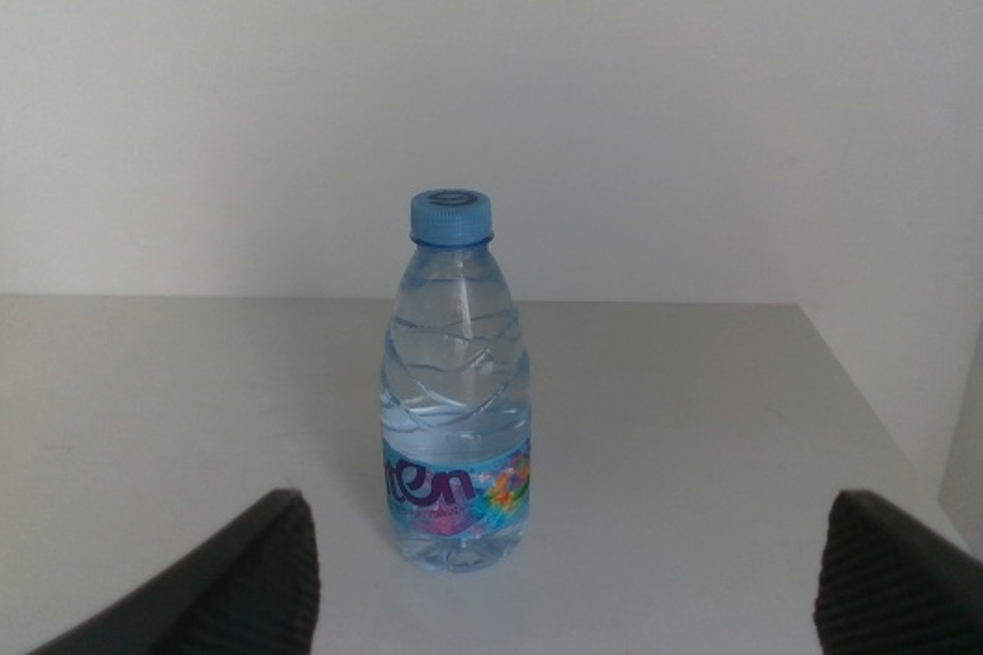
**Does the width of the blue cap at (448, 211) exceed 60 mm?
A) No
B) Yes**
A

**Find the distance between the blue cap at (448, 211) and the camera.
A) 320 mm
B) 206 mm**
A

